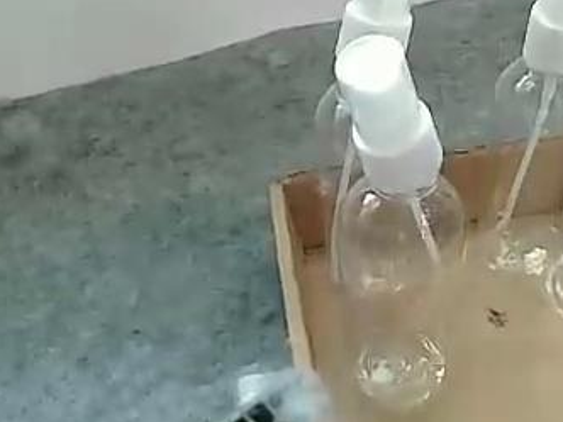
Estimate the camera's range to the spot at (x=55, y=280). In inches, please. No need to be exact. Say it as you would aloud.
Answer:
fourteen inches
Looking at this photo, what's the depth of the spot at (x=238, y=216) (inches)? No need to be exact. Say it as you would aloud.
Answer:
fifteen inches
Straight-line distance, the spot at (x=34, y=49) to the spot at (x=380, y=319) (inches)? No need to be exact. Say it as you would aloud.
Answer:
eleven inches
